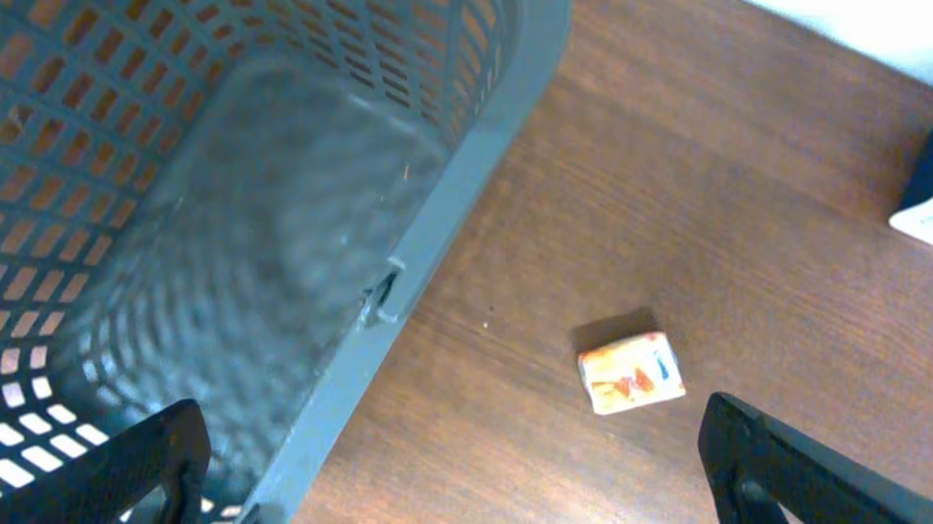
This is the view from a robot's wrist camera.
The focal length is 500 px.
The distance from the fingertips to the grey basket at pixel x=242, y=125 is 43.1cm.
